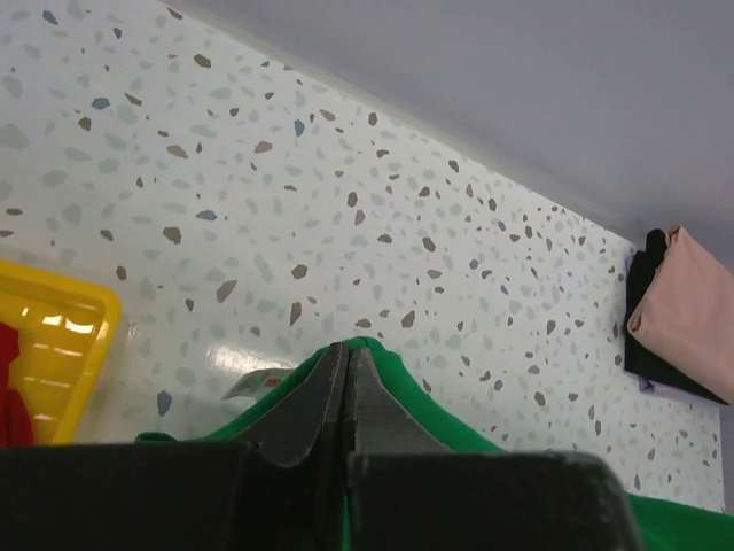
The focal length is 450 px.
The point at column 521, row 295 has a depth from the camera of 61.2cm.
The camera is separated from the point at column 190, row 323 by 42.3cm.
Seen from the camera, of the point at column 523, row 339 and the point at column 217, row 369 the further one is the point at column 523, row 339.
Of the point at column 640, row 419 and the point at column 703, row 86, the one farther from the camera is the point at column 640, row 419.
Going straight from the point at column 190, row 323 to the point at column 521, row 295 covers 42.1cm.
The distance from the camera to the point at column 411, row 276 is 54.2cm.
